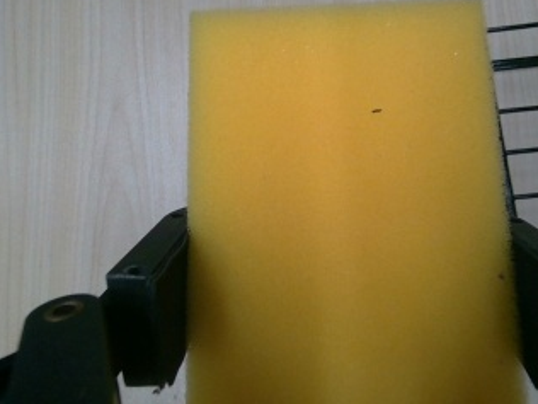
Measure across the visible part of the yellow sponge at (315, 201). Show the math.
Actual size: about 6.6 cm
Endpoints: (189, 201), (503, 201)
Size in pixels = 503 - 189 = 314 px
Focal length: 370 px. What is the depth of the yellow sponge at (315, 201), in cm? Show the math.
Depth = focal length * actual size / size in pixels = 370 * 6.6 / 314 = 7.8 cm
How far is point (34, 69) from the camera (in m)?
0.201
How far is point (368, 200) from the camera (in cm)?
7.7
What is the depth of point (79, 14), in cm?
20.5
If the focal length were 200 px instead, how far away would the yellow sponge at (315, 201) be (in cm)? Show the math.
Depth = focal length * actual size / size in pixels = 200 * 6.6 / 314 = 4.2 cm
